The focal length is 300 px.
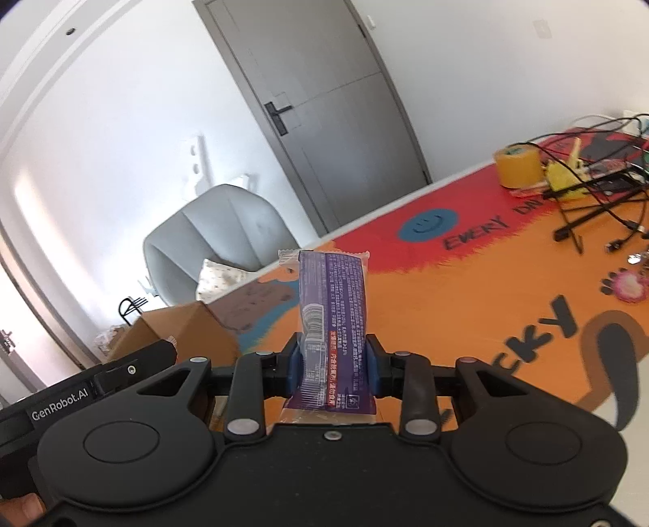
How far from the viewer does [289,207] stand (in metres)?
1.97

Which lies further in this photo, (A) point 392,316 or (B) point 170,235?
(B) point 170,235

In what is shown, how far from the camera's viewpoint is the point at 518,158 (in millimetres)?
375

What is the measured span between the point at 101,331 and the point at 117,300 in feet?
1.61

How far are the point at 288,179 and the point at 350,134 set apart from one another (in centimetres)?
49.4

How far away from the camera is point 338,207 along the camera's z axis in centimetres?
202.2

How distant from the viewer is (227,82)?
1.54m

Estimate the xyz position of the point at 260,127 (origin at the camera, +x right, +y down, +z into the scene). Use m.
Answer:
(-0.453, -0.866, 1.705)

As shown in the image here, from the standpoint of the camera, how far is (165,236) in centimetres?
86.4

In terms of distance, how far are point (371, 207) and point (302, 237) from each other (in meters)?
0.52

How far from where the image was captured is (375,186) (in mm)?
1992

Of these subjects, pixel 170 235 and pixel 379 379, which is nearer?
pixel 379 379

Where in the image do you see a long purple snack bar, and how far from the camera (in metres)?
(333,308), 0.141 metres

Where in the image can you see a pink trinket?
[629, 284]

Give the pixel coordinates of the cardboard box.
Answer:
(179, 328)

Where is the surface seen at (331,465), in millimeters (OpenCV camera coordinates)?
(0, 36, 47)

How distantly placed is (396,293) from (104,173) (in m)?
2.24

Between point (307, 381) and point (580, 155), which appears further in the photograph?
point (580, 155)

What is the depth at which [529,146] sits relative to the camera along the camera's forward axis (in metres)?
0.39

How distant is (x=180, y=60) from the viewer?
55.31 inches
